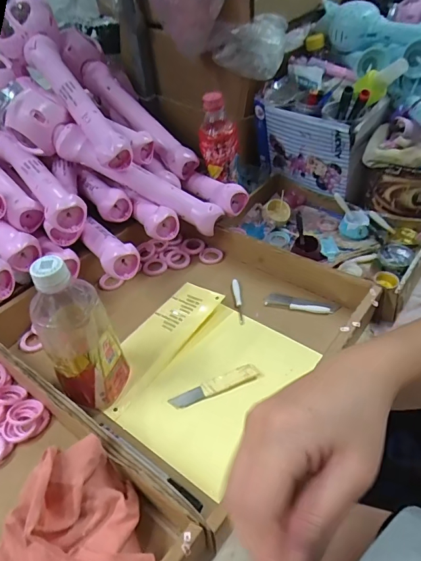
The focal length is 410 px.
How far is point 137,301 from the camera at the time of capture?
1.951 feet

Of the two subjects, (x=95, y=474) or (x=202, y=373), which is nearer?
(x=95, y=474)

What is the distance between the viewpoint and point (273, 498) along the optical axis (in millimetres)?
189

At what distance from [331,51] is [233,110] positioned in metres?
0.193

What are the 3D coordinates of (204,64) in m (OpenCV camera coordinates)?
(-0.009, -0.346, 0.654)

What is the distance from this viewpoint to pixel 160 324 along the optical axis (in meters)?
0.532

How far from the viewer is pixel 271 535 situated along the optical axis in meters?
0.185

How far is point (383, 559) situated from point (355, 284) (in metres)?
0.295

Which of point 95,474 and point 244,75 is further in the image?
point 244,75

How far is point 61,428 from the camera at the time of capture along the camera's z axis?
448mm

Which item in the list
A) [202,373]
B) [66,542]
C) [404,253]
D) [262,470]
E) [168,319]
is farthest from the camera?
[404,253]

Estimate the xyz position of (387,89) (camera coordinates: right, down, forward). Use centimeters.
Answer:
(25.8, -27.9, 59.7)

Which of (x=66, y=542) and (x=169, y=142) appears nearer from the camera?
(x=66, y=542)

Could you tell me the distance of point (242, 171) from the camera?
757 millimetres

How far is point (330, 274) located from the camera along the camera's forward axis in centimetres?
54.4

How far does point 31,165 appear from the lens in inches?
22.54

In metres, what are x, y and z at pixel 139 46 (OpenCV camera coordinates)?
(-0.125, -0.409, 0.715)

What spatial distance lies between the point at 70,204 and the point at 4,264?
0.345ft

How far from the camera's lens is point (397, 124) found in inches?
23.69

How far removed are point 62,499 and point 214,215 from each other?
396 millimetres

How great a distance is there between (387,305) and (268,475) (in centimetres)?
38.5

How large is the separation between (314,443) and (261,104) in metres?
0.580

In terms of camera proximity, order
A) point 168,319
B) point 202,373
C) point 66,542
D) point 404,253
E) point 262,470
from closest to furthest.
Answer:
point 262,470, point 66,542, point 202,373, point 168,319, point 404,253
